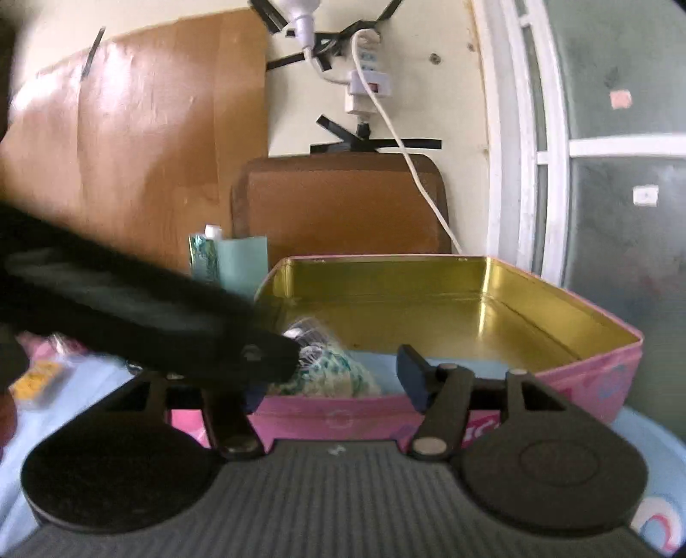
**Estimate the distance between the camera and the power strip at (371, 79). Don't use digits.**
Three hundred ninety-six millimetres

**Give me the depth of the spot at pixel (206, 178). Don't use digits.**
Four hundred fifty-nine millimetres

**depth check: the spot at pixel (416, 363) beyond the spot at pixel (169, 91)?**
No

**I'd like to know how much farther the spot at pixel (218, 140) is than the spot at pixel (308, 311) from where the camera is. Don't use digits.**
Sixty-two millimetres

